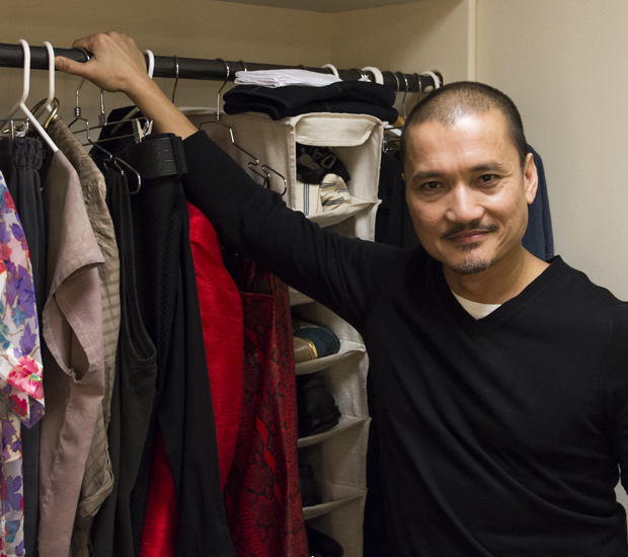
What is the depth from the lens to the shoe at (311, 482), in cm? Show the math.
Edge pixels: (307, 464), (312, 506)
Actual size across the line of sight ≈ 10.4 cm
Size in pixels = √((312 − 307)² + (506 − 464)²) = 42 px
Focal length ≈ 620 px
Depth = focal length × actual size / size in pixels = 620 × 10.4 / 42 = 153.5 cm
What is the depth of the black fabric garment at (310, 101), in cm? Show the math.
Edge pixels: (222, 96), (394, 103)
Actual size across the line of sight ≈ 36.6 cm
Size in pixels = √((394 − 222)² + (103 − 96)²) = 172 px
Depth = focal length × actual size / size in pixels = 620 × 36.6 / 172 = 131.9 cm
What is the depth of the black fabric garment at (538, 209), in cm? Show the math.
Edge pixels: (531, 146), (539, 258)
Actual size across the line of sight ≈ 28.6 cm
Size in pixels = √((539 − 531)² + (258 − 146)²) = 112 px
Depth = focal length × actual size / size in pixels = 620 × 28.6 / 112 = 158.3 cm
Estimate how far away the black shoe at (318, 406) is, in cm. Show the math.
Edge pixels: (315, 373), (315, 434)
Actual size across the line of sight ≈ 14.5 cm
Size in pixels = 434 − 373 = 61 px
Depth = focal length × actual size / size in pixels = 620 × 14.5 / 61 = 147.4 cm
